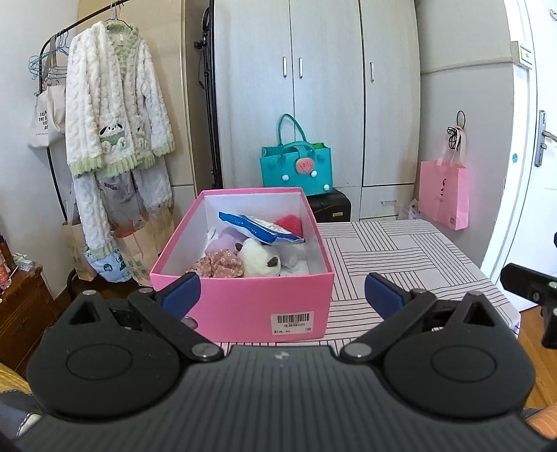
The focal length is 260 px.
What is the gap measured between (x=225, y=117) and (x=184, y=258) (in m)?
0.886

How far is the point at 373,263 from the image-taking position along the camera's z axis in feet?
1.504

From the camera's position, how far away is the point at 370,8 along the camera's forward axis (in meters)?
0.926

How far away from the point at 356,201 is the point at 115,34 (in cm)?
141.5

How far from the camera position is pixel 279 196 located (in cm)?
51.9

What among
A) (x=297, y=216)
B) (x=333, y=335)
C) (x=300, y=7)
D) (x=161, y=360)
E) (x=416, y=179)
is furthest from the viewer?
(x=416, y=179)

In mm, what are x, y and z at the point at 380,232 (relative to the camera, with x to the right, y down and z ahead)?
(229, 41, 564)

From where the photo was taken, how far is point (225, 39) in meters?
0.953

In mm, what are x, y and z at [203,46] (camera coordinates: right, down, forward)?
(-412, -900, 1133)

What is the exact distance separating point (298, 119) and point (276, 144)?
16.0 centimetres

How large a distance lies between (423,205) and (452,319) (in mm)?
1251

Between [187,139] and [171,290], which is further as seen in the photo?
[187,139]

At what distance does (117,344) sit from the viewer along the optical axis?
0.177 ft

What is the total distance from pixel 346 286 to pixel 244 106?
95.0 cm

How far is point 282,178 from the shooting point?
3.465 ft

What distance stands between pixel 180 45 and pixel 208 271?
1190mm

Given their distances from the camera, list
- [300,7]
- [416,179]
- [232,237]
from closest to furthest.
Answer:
1. [232,237]
2. [300,7]
3. [416,179]

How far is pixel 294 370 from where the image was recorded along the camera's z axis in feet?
0.172

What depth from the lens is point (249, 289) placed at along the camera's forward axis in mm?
260

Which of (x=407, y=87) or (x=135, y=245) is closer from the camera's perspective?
(x=135, y=245)

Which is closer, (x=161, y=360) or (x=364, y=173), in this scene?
(x=161, y=360)

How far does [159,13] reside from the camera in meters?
0.916

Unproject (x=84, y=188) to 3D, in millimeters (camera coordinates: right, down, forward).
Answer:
(-704, -93, 738)
